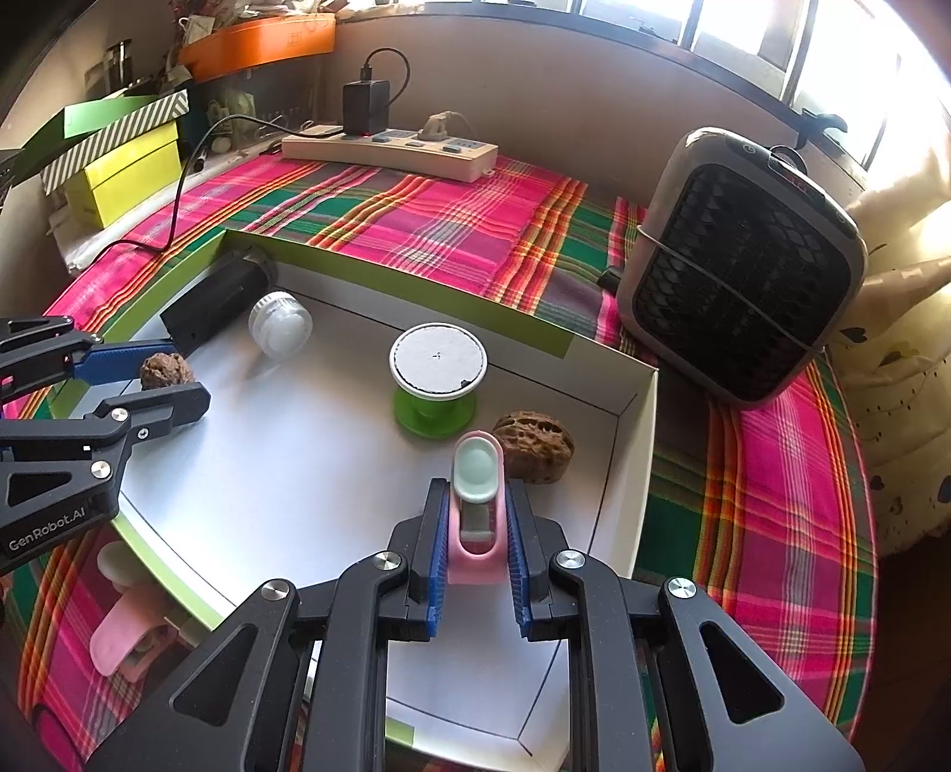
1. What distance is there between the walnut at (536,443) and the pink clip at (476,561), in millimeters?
~44 mm
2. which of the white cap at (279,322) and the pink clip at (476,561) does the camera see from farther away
The white cap.
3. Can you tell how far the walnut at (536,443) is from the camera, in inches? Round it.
I'd estimate 5 in.
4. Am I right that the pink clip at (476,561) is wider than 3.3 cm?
no
